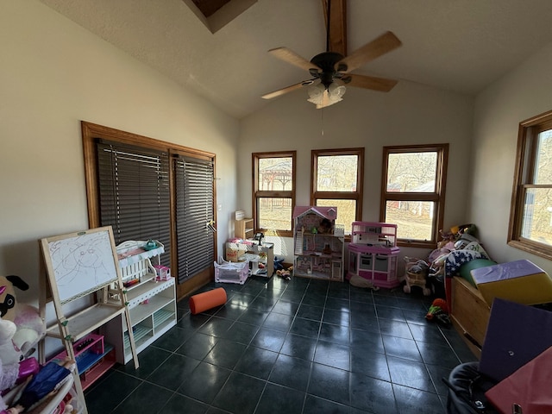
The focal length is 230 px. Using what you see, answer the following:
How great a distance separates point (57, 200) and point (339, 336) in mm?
2773

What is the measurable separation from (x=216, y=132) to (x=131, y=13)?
72.7 inches

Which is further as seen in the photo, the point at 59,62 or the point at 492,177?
the point at 492,177

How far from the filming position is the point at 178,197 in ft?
9.66

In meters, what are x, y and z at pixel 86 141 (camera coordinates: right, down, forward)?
(-1.59, -0.55, 1.91)

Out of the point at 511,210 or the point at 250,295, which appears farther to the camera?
the point at 250,295

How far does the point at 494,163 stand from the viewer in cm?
274

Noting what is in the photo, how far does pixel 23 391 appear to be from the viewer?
1.07 m

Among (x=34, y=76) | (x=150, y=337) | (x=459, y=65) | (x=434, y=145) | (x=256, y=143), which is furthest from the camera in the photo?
(x=256, y=143)

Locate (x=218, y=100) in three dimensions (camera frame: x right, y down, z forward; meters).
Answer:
(-0.88, -1.63, 3.47)

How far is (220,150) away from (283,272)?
2327 mm

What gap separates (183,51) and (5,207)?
2.03 metres

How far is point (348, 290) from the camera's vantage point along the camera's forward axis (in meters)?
3.38

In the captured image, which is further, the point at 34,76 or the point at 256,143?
the point at 256,143

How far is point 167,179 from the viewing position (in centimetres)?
276

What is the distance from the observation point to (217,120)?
3664 mm

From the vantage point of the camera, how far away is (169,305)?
2.59m

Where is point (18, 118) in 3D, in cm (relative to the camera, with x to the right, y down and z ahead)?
(-171, -59, 151)

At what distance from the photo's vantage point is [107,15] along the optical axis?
1808 millimetres

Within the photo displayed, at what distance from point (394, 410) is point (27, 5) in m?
3.69

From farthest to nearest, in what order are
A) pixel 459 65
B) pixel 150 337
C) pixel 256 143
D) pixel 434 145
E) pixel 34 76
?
1. pixel 256 143
2. pixel 434 145
3. pixel 459 65
4. pixel 150 337
5. pixel 34 76

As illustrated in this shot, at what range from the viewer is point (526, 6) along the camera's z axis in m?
1.72

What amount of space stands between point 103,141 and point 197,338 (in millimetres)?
2062
